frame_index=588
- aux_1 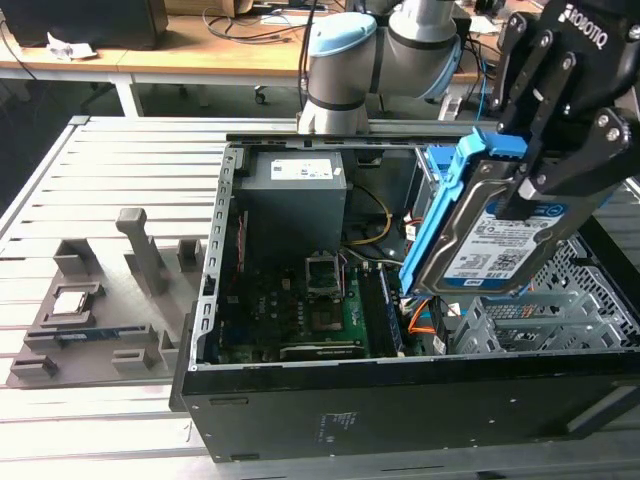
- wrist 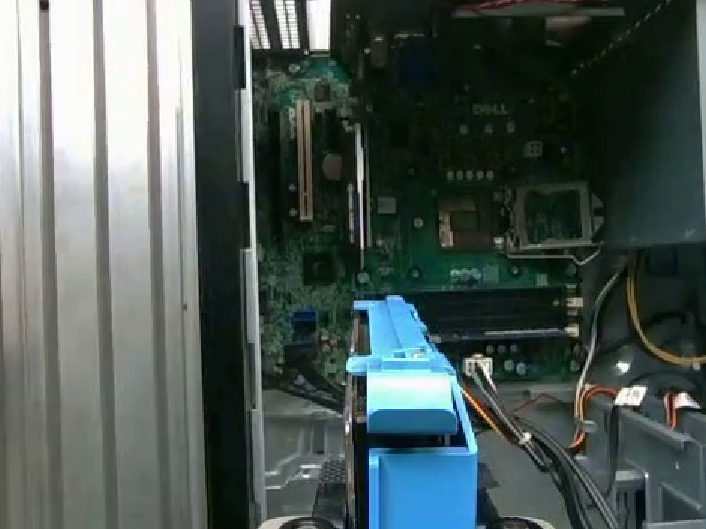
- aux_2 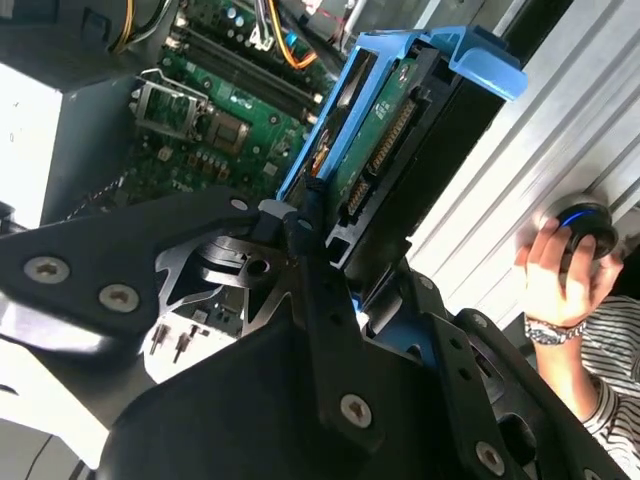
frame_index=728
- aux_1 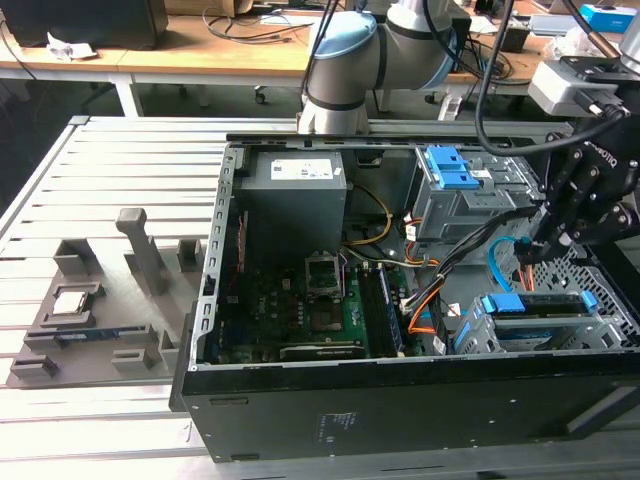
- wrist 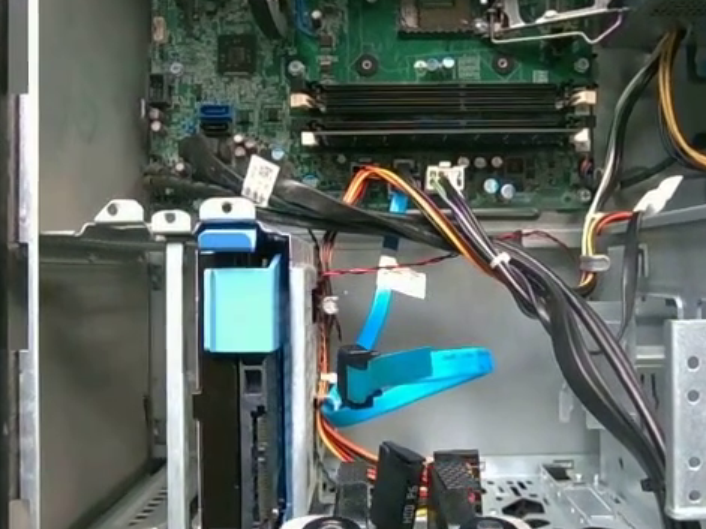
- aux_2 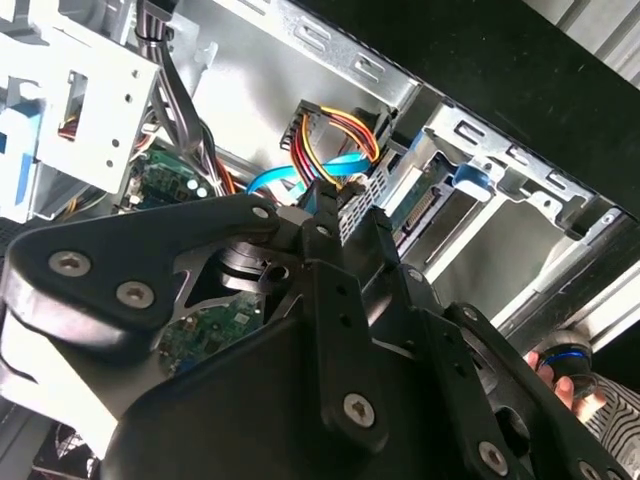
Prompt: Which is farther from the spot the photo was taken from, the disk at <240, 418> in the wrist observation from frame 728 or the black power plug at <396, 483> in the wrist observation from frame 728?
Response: disk

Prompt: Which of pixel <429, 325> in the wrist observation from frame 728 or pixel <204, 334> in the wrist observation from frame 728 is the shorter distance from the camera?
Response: pixel <204, 334> in the wrist observation from frame 728

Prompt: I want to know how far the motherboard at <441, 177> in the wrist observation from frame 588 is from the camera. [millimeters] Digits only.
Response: 439

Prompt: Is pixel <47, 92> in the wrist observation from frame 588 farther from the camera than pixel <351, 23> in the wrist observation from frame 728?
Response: Yes

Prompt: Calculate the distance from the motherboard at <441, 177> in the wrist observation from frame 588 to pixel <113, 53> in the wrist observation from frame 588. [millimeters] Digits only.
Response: 265

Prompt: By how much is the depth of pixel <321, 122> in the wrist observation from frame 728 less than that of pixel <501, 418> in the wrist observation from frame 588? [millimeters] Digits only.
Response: 71

